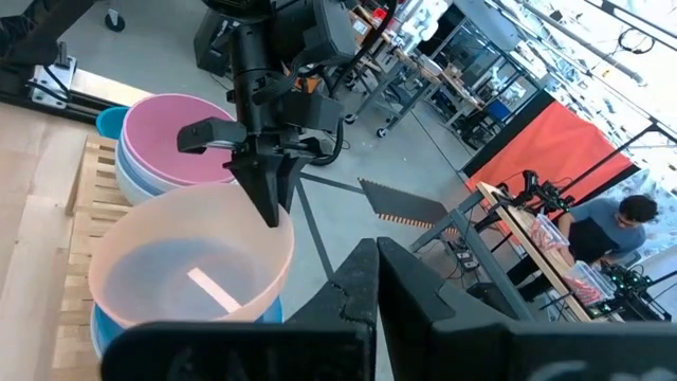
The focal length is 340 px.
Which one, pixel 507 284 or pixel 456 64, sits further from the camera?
pixel 456 64

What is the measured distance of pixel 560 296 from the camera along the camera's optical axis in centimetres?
216.4

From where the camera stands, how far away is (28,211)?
0.530 m

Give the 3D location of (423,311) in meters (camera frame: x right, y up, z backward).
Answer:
(0.015, -0.022, -0.062)

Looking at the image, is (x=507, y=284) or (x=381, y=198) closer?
(x=507, y=284)

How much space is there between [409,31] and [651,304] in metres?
2.917

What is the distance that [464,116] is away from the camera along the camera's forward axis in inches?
230.11

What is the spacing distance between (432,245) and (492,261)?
26.21 inches

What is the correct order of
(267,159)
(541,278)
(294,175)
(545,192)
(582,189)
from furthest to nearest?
(582,189) > (545,192) > (541,278) > (294,175) > (267,159)

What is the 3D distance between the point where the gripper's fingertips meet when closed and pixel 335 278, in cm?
3.5

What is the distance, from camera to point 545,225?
2.389 meters

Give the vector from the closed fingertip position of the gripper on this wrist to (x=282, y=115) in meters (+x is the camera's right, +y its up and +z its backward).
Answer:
(-0.066, 0.093, -0.222)

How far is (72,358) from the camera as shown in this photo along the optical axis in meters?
0.316

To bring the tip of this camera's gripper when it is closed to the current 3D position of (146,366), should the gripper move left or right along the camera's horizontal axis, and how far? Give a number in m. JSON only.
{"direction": "left", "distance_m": 0.031}

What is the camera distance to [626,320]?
84.75 inches

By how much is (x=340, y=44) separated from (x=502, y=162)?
5.114 metres

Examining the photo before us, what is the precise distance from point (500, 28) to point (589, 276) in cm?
426.0

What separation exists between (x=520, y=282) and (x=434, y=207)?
155.8 cm

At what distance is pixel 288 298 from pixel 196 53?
7.274 feet

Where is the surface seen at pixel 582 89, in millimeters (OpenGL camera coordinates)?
(3132, 1335, -4376)

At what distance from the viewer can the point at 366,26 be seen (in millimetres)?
3506

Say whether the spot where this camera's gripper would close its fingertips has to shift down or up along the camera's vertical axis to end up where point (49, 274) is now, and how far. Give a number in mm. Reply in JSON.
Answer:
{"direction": "down", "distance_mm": 101}

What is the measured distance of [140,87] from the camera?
2.181 metres

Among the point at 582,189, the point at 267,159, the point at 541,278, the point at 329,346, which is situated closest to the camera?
the point at 329,346

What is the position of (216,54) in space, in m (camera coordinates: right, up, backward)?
(-1.000, 1.118, -2.753)

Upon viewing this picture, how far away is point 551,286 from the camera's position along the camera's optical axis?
2.220m

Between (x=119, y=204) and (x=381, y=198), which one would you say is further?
(x=381, y=198)
